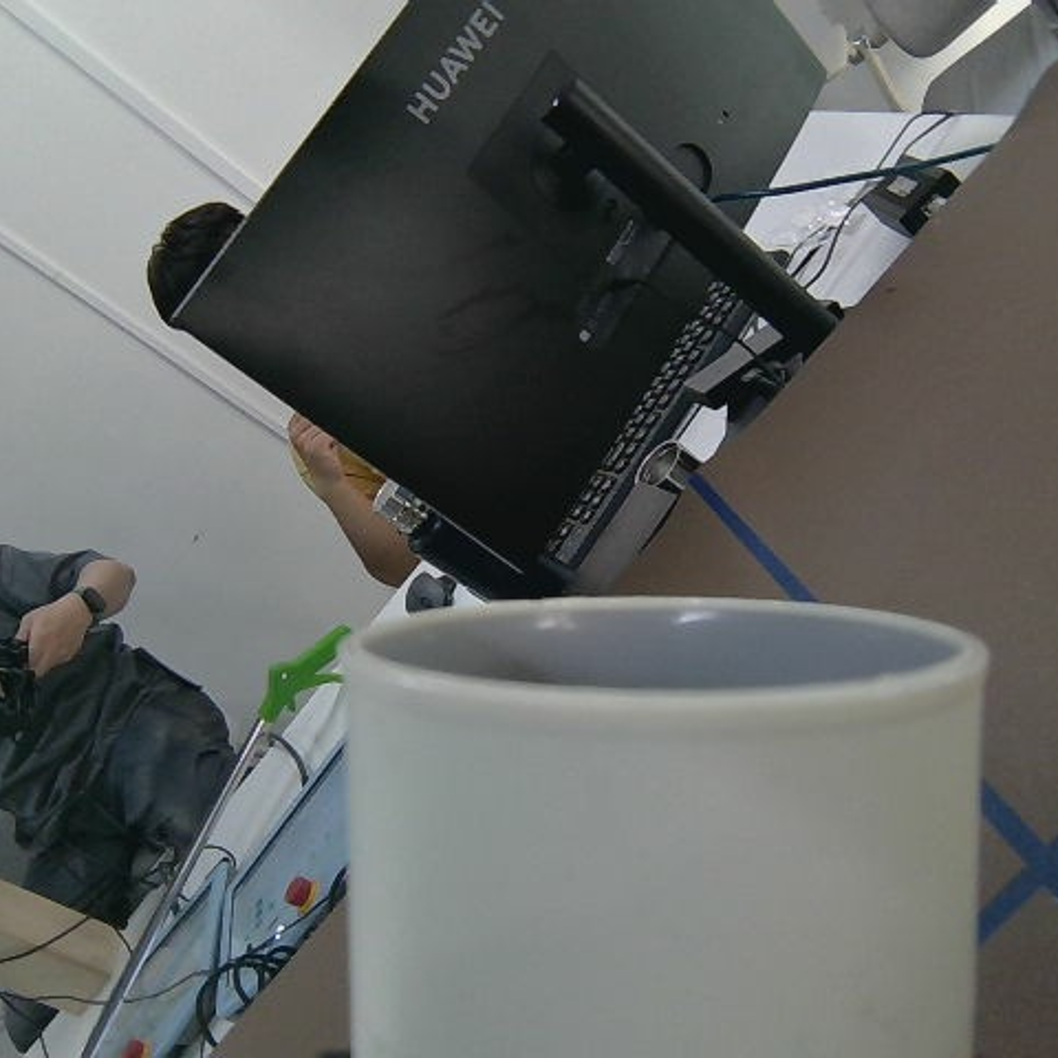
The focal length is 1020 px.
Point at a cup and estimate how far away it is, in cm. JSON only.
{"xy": [657, 827], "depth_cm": 9.9}
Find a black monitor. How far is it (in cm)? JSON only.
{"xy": [446, 285], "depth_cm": 73.8}
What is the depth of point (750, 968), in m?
0.100
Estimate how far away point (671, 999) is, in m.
0.100
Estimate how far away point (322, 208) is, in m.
0.696
